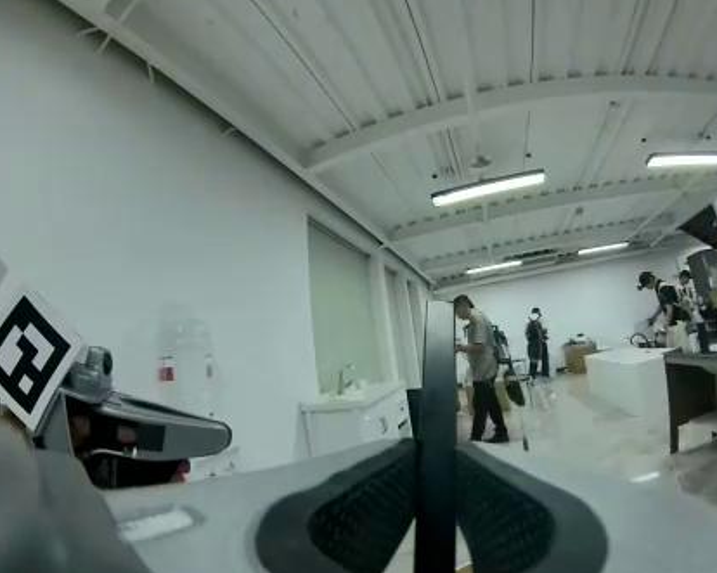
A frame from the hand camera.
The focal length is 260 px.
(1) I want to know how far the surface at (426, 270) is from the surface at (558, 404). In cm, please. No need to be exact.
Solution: 336 cm
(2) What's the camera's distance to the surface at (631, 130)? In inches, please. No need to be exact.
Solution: 63 in
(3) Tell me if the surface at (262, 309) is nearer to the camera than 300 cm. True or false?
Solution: true
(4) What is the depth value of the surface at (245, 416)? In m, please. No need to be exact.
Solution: 1.52 m
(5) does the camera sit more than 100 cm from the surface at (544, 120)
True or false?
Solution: true
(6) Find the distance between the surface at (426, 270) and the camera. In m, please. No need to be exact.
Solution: 5.04 m
